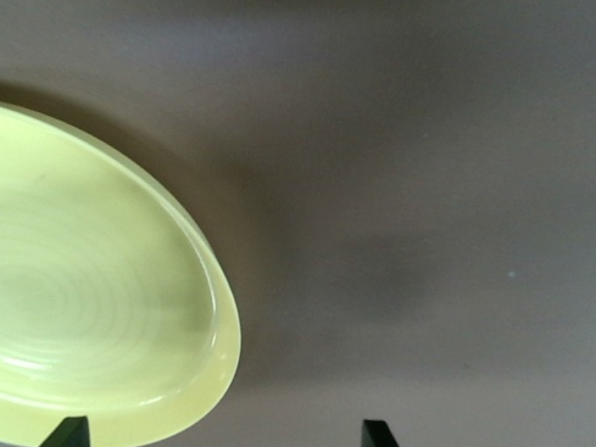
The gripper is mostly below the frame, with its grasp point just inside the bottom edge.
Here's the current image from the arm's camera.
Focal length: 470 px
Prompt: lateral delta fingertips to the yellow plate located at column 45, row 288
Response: The sideways correction needed to align the end effector with the yellow plate is 7.8 cm to the left.

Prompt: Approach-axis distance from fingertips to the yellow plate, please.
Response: In the pointing direction, the distance still to close between the jaws and the yellow plate is 3.7 cm.

